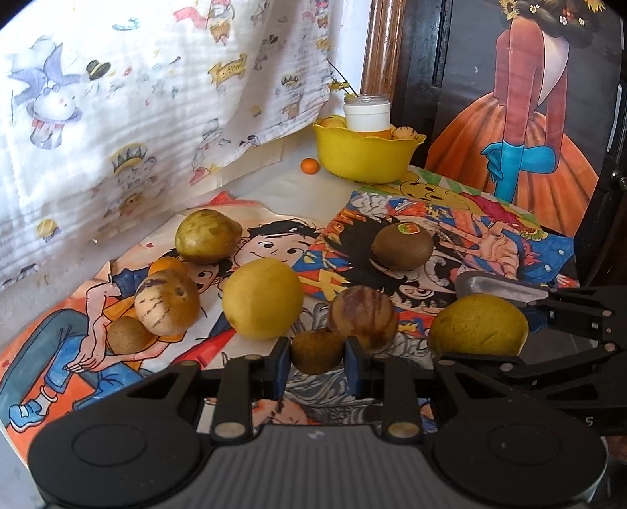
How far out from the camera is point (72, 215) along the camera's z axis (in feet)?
0.492

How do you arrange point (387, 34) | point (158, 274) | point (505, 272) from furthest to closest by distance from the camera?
point (387, 34) → point (505, 272) → point (158, 274)

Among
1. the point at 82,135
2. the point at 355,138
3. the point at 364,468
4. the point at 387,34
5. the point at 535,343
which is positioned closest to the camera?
the point at 364,468

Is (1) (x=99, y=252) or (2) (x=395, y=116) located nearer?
(1) (x=99, y=252)

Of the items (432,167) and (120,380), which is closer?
(120,380)

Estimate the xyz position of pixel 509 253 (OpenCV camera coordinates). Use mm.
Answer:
(276, -5, 350)

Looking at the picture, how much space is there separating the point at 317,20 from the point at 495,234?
1.477 feet

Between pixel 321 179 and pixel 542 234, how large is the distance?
39.3cm

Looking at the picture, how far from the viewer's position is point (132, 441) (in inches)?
1.80

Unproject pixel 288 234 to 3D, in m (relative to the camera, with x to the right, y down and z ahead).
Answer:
(-0.029, -0.023, 0.349)

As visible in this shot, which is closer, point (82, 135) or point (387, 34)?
point (82, 135)

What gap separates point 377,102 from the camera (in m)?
0.455

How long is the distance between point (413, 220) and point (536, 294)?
0.205 m

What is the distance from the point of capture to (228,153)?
33.9cm

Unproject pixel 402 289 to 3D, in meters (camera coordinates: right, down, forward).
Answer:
(0.087, 0.034, 0.280)

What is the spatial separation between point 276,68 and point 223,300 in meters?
0.346

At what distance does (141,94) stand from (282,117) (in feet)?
0.913

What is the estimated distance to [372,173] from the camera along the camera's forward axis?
49.7 centimetres

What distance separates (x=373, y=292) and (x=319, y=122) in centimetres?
42.6

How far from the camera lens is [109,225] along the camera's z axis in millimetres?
201

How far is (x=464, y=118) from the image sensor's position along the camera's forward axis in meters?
0.719

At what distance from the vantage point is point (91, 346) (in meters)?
0.168

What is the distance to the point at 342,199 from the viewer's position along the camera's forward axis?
1.512 ft
